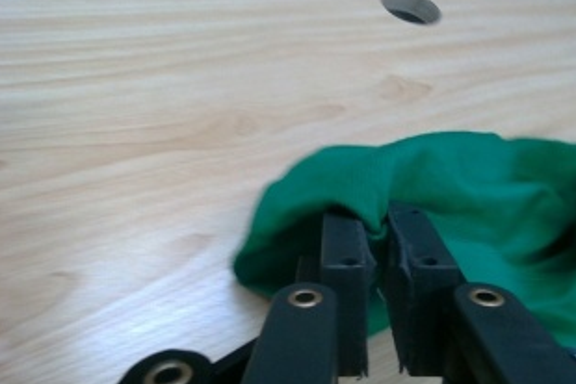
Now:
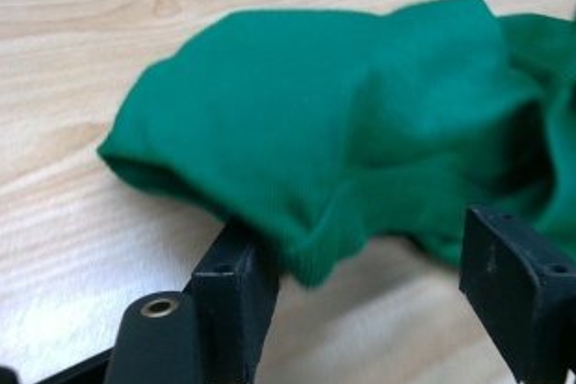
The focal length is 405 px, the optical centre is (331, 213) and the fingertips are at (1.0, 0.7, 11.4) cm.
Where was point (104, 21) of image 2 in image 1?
[201, 140]
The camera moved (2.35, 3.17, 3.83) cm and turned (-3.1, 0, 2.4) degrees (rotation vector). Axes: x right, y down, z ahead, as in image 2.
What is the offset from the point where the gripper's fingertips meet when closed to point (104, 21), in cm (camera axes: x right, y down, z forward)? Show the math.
In image 1: (201, 140)
Lens distortion: small
Corrected for the turn = (201, 140) rotated by (3.1, 0, -2.4) degrees = (196, 123)
Parallax in y = 123 - 21 = 102 px
Pixels from centre = 123 - 213 = -90 px
Depth = (focal length * move down - pixels from centre * move ahead) / parallax = (405 * 3.17 - (-90) * 3.83) / 102 = (1283.85 - (-344.7)) / 102 = 1628.55 / 102 = 16.0 cm
Right of the camera ~ -9.1 cm
Down from the camera ~ -7.7 cm
Offset = (right, down, depth) - fingertips = (-9.1, -7.7, 16.0) - (1.0, 0.7, 11.4) = (-10.1, -8.4, 4.6) cm
Between the fingers? no
